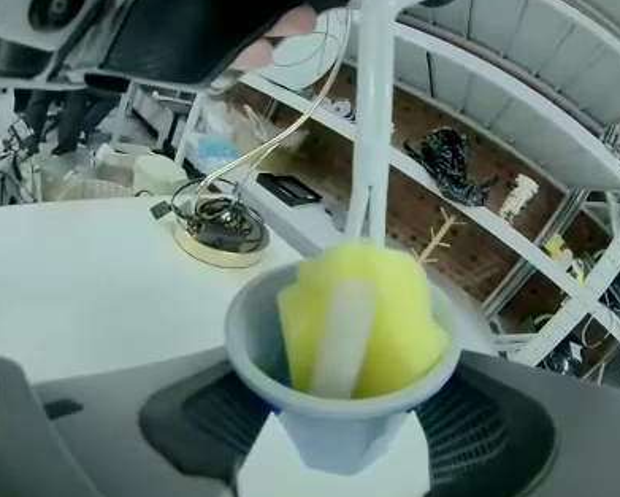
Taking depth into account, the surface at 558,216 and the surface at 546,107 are 805 mm apart.
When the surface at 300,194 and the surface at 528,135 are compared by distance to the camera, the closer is the surface at 528,135.
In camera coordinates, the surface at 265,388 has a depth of 53 mm.
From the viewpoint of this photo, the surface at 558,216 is 895 mm away.
